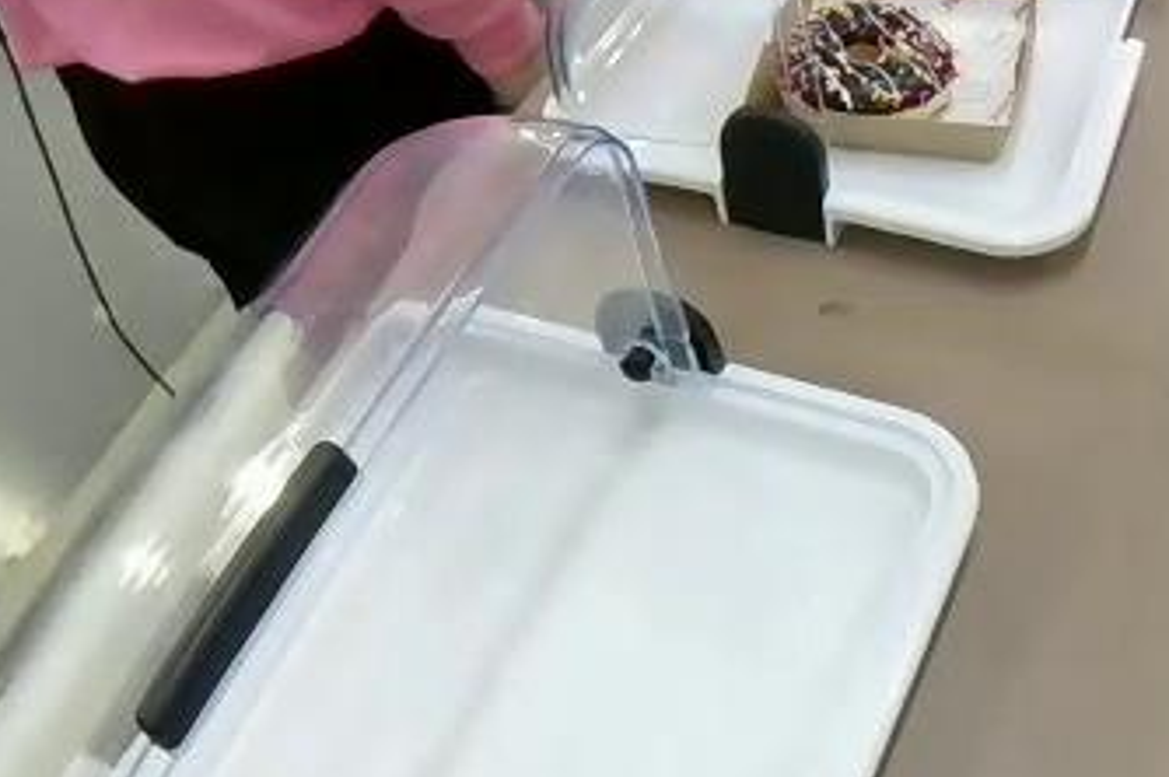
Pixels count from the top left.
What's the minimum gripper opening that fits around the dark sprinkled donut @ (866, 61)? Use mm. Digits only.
93

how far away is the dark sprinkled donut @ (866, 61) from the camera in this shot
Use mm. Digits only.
648

